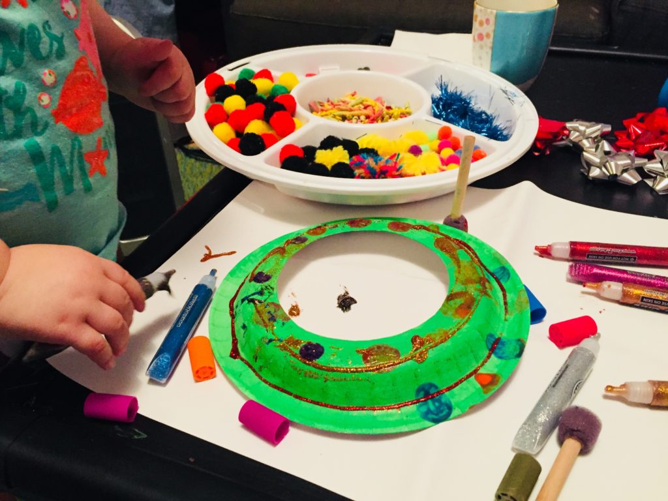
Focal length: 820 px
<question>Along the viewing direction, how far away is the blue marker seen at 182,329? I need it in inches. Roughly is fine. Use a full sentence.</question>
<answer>Relative to the camera, the blue marker seen at 182,329 sits at a depth of 24 in.</answer>
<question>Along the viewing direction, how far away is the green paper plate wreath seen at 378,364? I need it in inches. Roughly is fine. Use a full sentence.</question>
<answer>Relative to the camera, the green paper plate wreath seen at 378,364 sits at a depth of 22 in.</answer>
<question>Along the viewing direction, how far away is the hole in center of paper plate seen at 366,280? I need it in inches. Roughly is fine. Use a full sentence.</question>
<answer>Relative to the camera, the hole in center of paper plate seen at 366,280 sits at a depth of 27 in.</answer>
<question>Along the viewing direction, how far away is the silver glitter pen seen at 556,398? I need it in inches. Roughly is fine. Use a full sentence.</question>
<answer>Relative to the camera, the silver glitter pen seen at 556,398 sits at a depth of 22 in.</answer>
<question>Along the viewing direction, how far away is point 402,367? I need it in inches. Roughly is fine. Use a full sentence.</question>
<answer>Relative to the camera, point 402,367 sits at a depth of 22 in.</answer>
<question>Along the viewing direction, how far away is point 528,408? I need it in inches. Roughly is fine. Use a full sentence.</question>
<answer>Relative to the camera, point 528,408 sits at a depth of 22 in.</answer>
